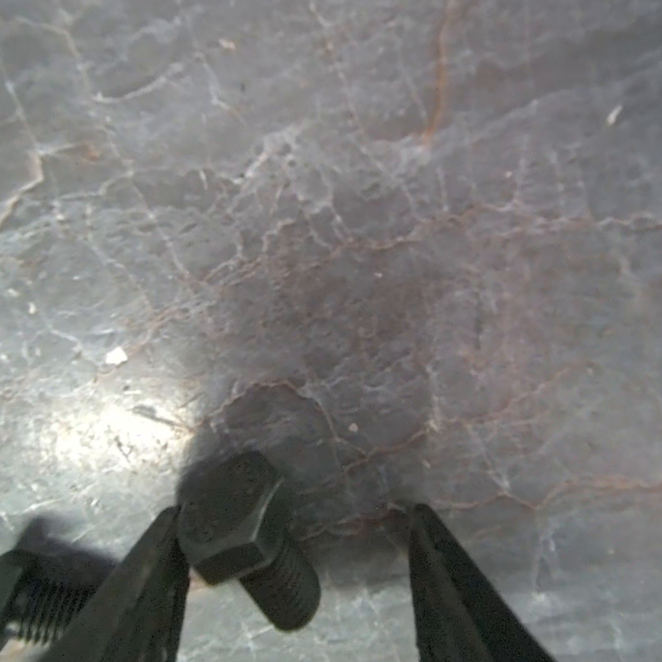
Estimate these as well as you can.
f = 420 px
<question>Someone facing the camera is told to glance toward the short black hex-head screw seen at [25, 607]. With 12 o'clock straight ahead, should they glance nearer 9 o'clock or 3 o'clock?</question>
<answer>3 o'clock</answer>
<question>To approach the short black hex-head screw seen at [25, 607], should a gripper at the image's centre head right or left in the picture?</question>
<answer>left</answer>
